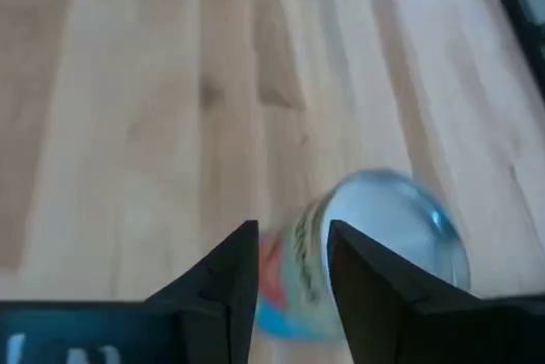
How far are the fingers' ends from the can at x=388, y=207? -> 1.8 in.
